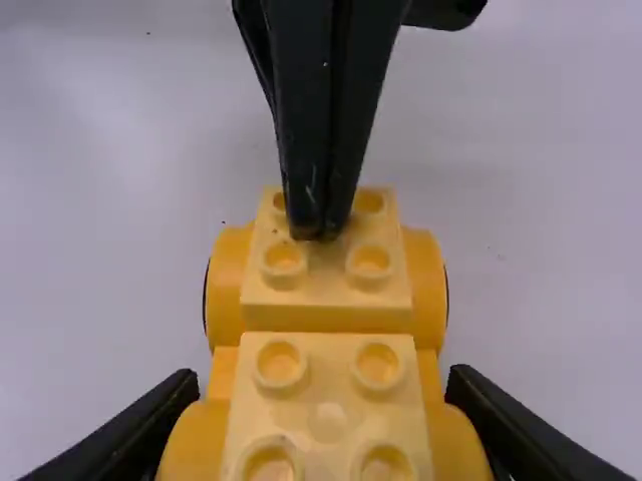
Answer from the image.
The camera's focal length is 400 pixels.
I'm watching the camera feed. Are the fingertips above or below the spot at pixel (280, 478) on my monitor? above
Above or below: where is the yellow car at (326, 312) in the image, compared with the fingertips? above
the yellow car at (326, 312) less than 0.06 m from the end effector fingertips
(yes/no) yes
